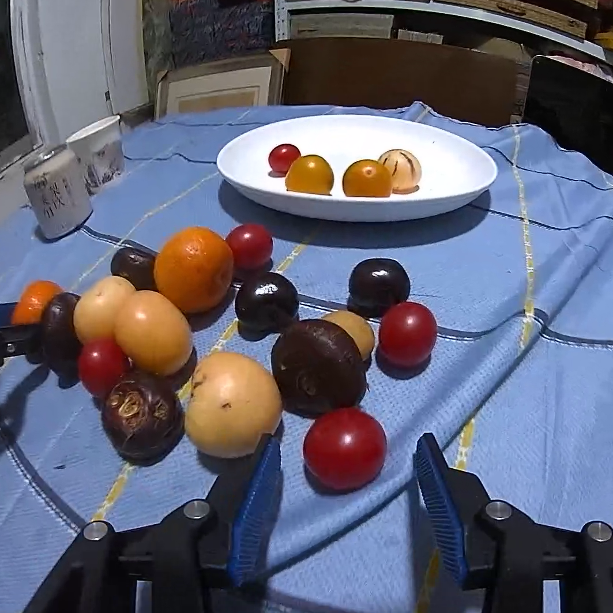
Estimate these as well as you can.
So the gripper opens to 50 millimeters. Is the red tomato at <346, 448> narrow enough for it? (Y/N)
Y.
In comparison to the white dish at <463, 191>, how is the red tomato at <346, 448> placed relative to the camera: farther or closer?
Closer.
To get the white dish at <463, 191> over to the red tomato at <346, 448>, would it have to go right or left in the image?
Left.
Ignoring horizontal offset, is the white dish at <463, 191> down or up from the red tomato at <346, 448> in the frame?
Up.
